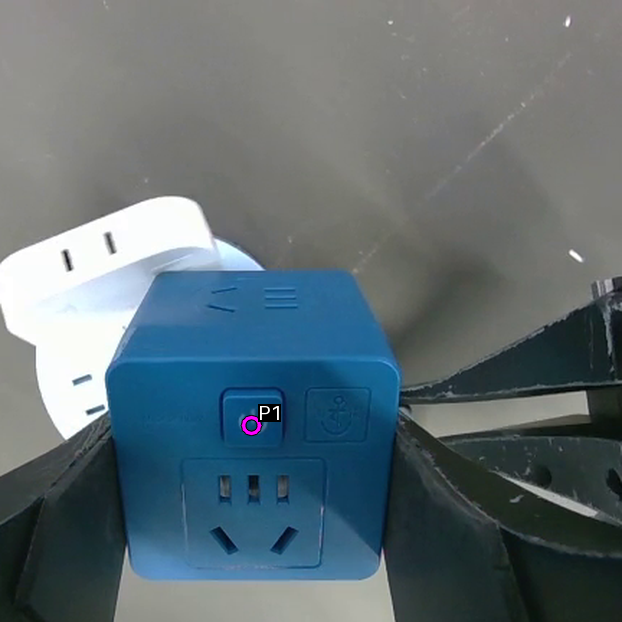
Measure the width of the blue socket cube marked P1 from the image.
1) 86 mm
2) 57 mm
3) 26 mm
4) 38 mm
2
